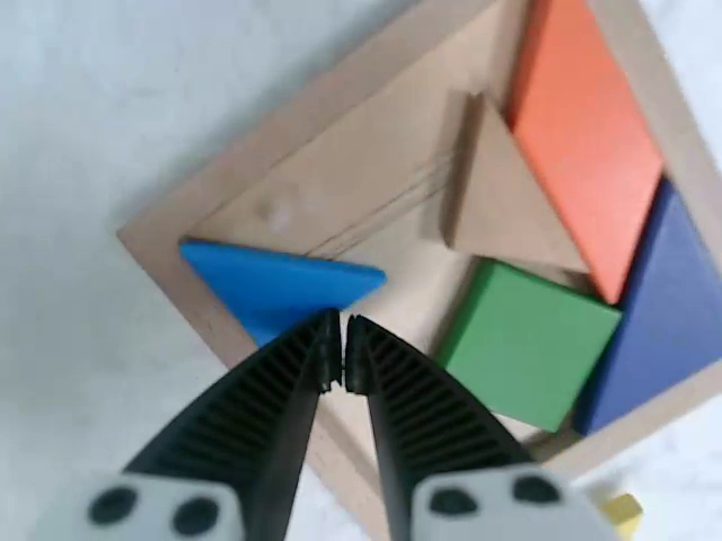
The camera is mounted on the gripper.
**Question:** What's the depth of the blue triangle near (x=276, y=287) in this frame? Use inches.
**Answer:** 4.9 inches

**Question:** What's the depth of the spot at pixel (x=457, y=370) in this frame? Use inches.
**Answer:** 5.0 inches

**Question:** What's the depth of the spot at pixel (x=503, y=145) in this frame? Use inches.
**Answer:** 4.5 inches

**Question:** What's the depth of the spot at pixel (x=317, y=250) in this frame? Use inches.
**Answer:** 4.9 inches

